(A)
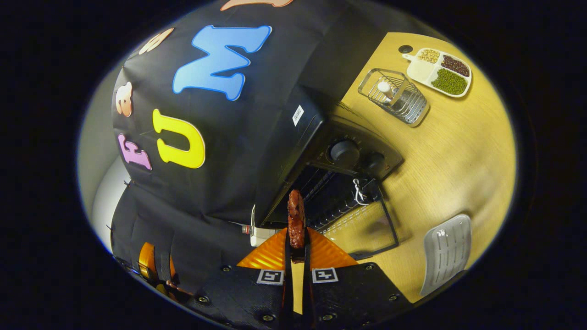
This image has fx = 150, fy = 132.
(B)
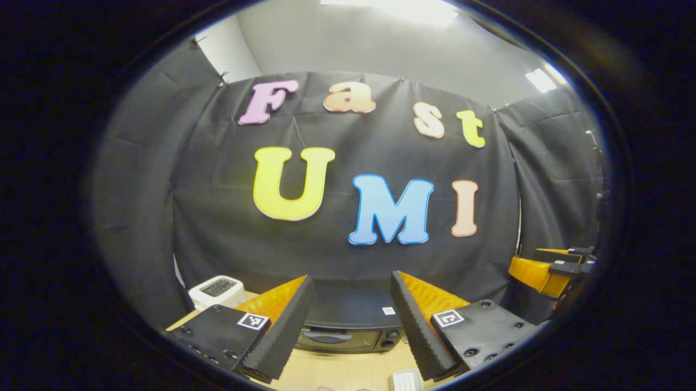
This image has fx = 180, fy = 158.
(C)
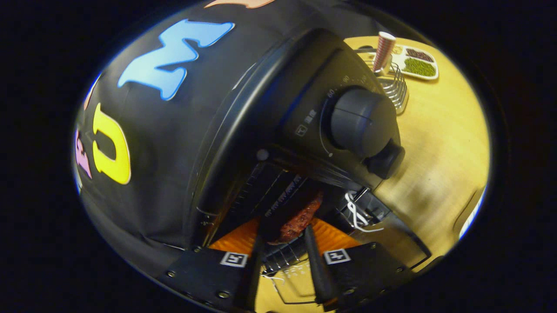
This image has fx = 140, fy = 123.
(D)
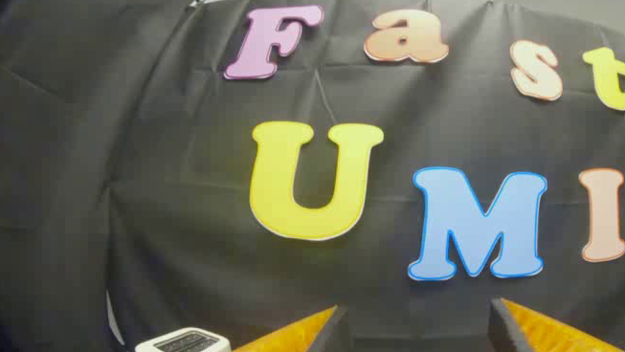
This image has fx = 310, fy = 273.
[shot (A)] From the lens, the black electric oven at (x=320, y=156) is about 17.9 cm away.
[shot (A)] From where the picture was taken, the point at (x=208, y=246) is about 77.8 cm away.
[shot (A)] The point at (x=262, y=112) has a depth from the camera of 44.8 cm.
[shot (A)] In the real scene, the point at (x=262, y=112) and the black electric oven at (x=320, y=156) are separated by 35.8 cm, point to point.
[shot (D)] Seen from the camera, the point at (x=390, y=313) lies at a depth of 66.6 cm.
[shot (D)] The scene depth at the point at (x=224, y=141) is 86.3 cm.
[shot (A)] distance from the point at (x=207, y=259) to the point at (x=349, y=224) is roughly 117.3 cm
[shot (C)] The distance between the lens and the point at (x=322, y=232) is 9.5 cm.
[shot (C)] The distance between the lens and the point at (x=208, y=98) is 29.2 cm.
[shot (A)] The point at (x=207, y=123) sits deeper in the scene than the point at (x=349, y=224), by 16.0 cm.
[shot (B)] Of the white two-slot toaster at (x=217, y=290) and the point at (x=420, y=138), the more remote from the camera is the point at (x=420, y=138).
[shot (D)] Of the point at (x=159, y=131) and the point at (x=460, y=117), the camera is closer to the point at (x=460, y=117).
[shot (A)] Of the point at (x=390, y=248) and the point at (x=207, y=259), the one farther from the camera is the point at (x=207, y=259).
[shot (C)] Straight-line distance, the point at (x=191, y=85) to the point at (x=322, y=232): 43.0 cm.
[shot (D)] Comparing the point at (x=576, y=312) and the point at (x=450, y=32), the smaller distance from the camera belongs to the point at (x=576, y=312).
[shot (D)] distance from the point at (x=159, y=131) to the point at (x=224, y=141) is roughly 25.9 cm
